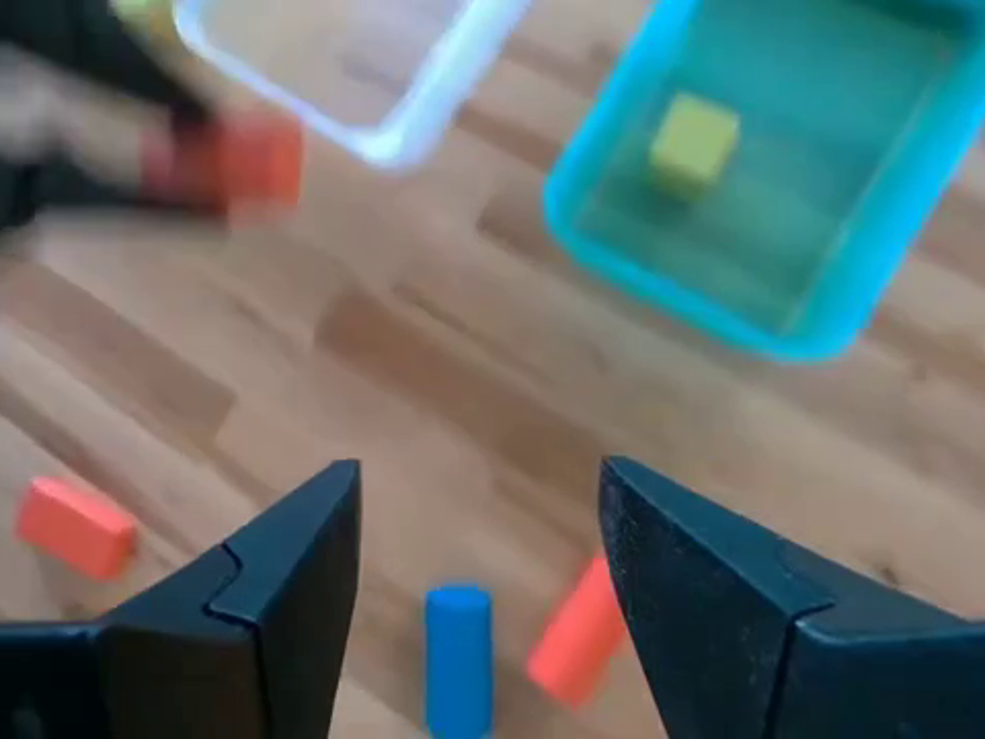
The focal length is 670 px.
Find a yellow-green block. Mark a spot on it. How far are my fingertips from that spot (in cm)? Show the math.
Where the fingertips would meet: at (489, 484), depth ~ 10.9 cm
Yellow-green block: at (690, 142), depth ~ 29.0 cm
Forward = object depth - fingertip depth = 29.0 - 10.9 = 18.1 cm
Right of the fingertips ~ 10.6 cm
Down from the fingertips ~ -11.9 cm
Straight-line distance = sqrt(forward**2 + right**2 + down**2) = sqrt(18.1**2 + 10.6**2 + (-11.9)**2) = 24.1 cm
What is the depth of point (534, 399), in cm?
33.0
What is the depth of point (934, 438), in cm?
29.7
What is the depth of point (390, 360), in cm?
34.4
